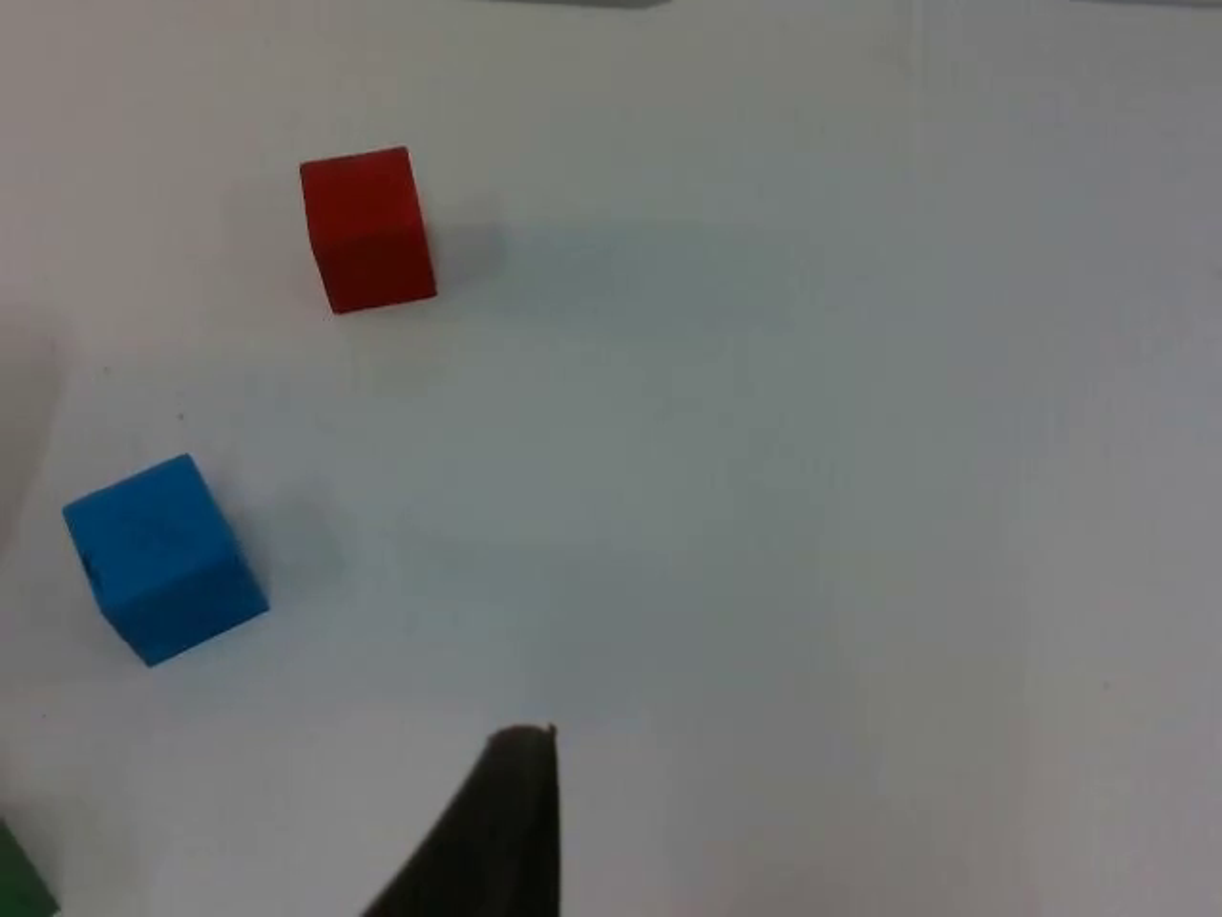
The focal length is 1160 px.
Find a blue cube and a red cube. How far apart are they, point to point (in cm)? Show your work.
Blue cube: pixel (163, 560), depth ≈ 41.1 cm
Red cube: pixel (367, 230), depth ≈ 49.5 cm
Difference across the image ≈ 14.5 cm
Depth difference = 49.5 − 41.1 = 8.4 cm
Straight-line distance = √(difference across the image² + depth difference²) = √(14.5² + 8.4²) = 16.8 cm
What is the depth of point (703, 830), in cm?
40.6
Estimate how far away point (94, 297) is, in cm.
53.5
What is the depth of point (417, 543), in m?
0.47
